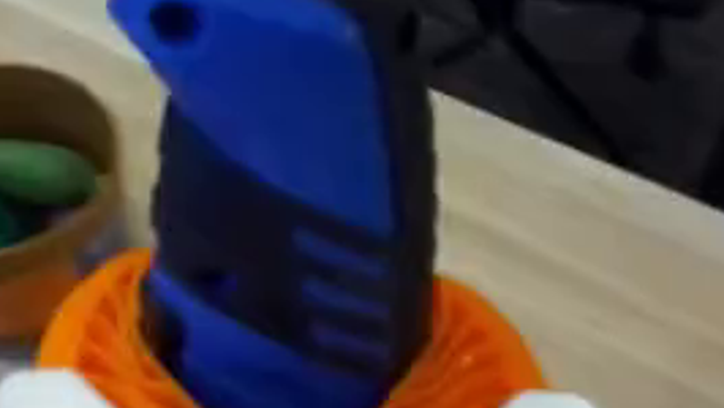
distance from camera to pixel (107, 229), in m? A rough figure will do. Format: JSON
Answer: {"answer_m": 0.49}
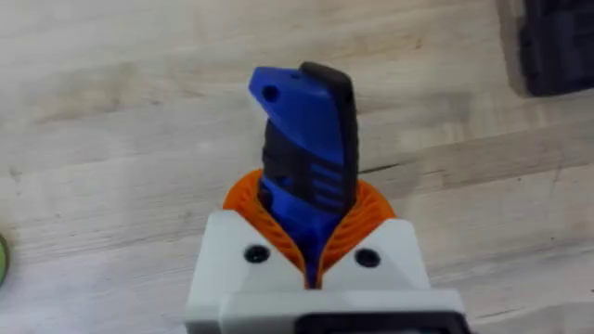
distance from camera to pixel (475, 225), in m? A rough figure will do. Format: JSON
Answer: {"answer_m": 0.35}
